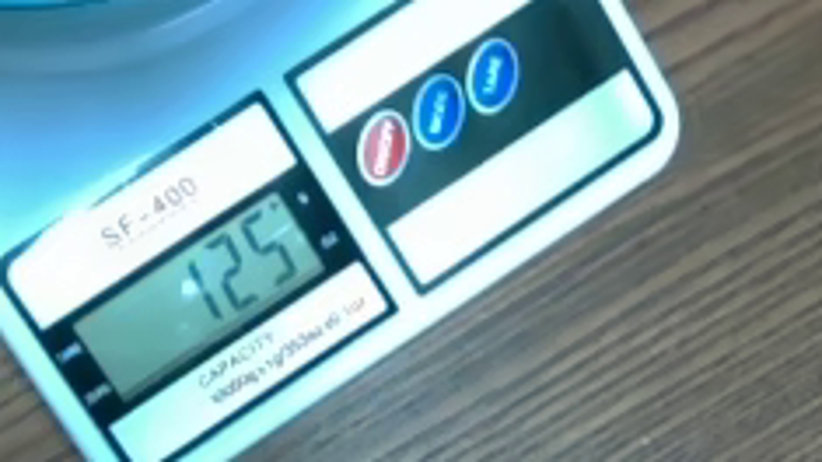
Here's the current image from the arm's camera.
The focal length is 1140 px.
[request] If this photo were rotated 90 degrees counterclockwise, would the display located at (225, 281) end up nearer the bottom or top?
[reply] Bottom
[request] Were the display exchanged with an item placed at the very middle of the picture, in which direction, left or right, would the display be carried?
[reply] Right
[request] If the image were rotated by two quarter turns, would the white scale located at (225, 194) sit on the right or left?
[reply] Right
